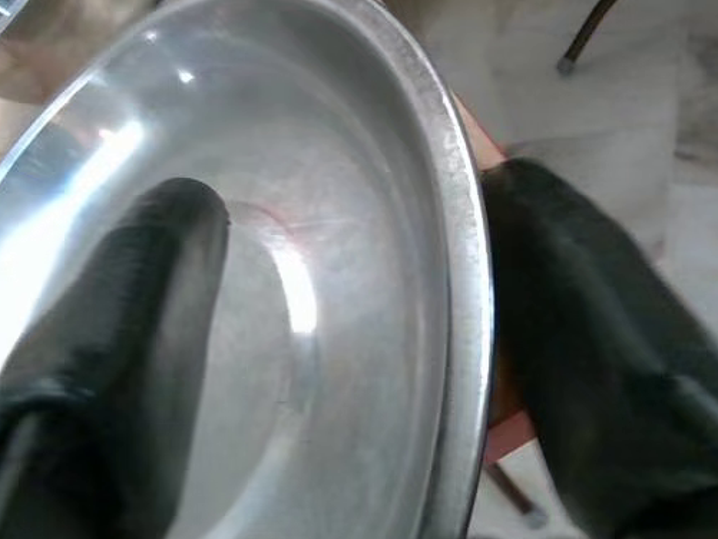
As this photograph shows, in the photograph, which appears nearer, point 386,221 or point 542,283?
point 542,283

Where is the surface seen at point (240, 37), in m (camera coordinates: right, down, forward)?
(-0.030, -0.058, 0.141)

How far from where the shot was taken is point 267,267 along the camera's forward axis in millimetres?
142

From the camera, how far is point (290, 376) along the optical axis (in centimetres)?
12.8

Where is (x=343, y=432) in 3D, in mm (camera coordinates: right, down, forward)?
(-3, 32, 113)

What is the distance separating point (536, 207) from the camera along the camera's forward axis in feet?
0.247

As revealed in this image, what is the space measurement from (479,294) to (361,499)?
51mm

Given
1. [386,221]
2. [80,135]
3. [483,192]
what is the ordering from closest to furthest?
[483,192]
[386,221]
[80,135]

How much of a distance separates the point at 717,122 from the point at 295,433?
0.925 metres

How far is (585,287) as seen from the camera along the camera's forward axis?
64mm

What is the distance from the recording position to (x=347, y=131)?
12.5 centimetres

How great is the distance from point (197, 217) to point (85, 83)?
12.3 centimetres

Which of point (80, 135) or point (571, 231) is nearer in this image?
point (571, 231)

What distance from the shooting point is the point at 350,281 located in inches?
4.92

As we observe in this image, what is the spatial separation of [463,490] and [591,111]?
3.231ft

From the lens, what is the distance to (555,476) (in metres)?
0.072

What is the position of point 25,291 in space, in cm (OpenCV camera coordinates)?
(-11.4, 0.8, 19.1)

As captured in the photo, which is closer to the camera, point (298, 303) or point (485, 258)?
point (485, 258)

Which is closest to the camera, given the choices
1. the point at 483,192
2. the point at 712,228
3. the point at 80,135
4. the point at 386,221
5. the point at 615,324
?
the point at 615,324

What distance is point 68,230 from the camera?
19.1cm

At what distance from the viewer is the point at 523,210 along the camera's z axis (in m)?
0.077

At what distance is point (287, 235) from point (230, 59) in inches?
1.94

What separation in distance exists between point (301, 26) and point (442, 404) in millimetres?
90
